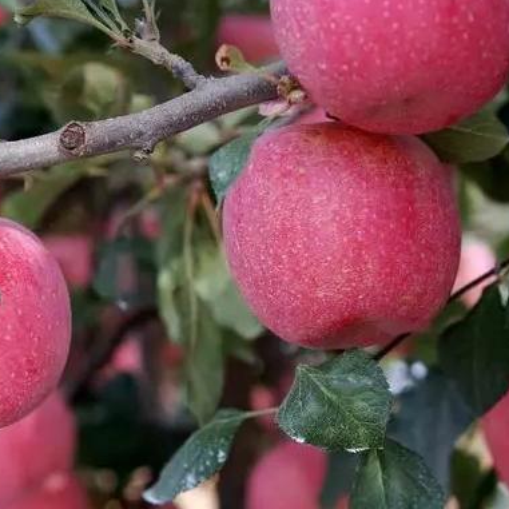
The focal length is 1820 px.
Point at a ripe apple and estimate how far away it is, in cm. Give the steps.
Pixel: (341, 235)
Edges: (226, 198), (456, 270)
Apparent size = sqrt((456 - 226)^2 + (270 - 198)^2) = 241 px
True size: about 8.1 cm
Depth = focal length * true size / apparent size = 1820 * 8.1 / 241 = 61.2 cm
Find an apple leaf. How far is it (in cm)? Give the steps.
Pixel: (481, 353)
Edges: (477, 417), (485, 289)
Apparent size = sqrt((485 - 477)^2 + (417 - 289)^2) = 128 px
True size: about 4.9 cm
Depth = focal length * true size / apparent size = 1820 * 4.9 / 128 = 69.7 cm
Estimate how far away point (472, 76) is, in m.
0.586
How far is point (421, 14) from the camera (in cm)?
57.6
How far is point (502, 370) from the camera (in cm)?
68.5
